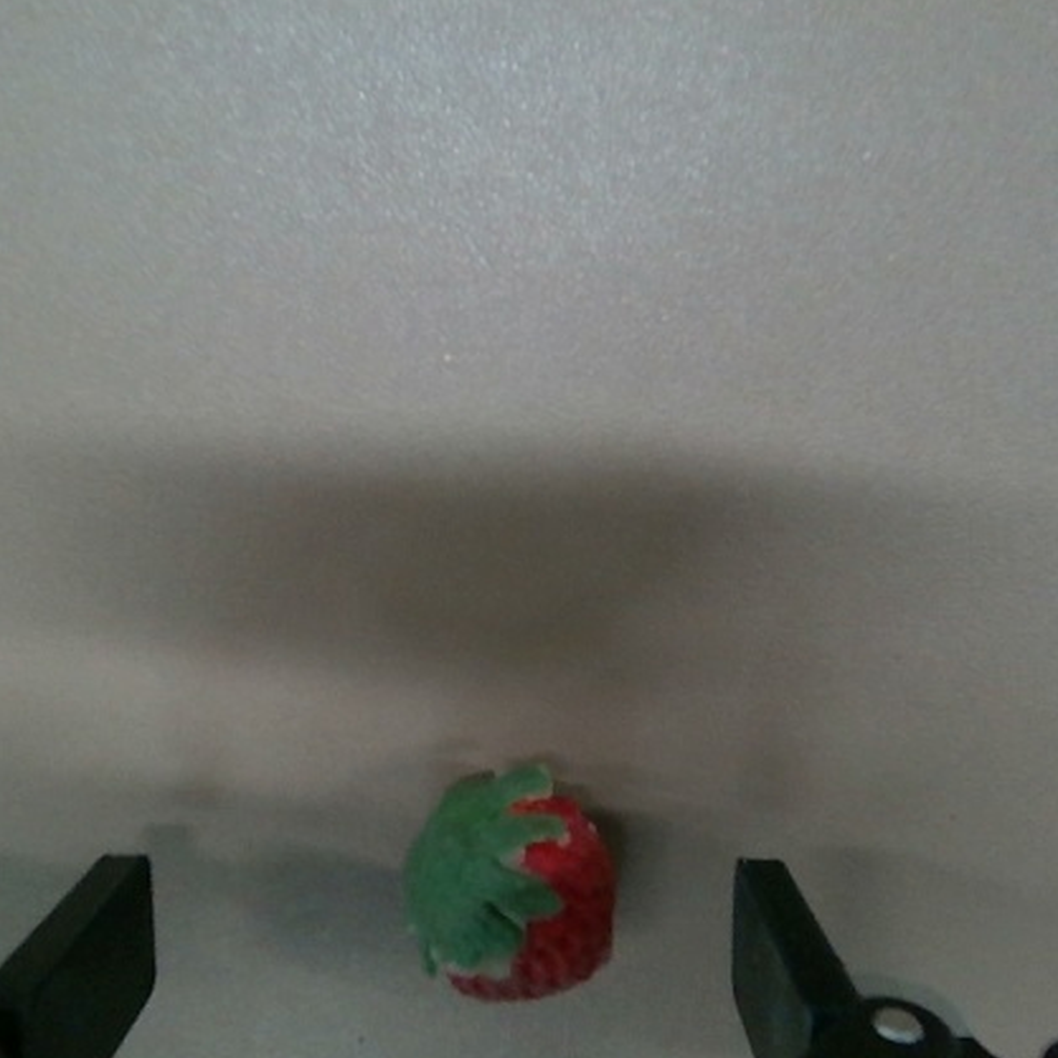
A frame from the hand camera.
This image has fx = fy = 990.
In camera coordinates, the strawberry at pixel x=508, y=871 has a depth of 0.133 meters.
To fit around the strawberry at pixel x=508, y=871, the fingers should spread 0.029 meters.
